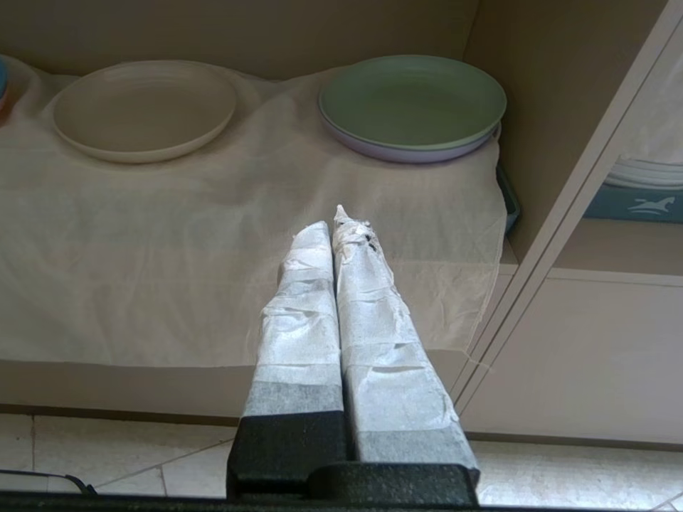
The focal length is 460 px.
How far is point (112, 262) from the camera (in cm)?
46.6
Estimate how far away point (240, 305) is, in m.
0.485
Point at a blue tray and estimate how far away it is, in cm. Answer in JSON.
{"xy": [662, 187], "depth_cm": 48.7}
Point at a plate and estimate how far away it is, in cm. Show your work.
Location: (143, 109)
Edges: (53, 118), (237, 106)
Apparent size = √((237 − 53)² + (118 − 106)²) = 184 px
True size ≈ 19.9 cm
Distance = focal length × true size / apparent size = 460 × 19.9 / 184 = 49.8 cm
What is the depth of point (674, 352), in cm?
54.0
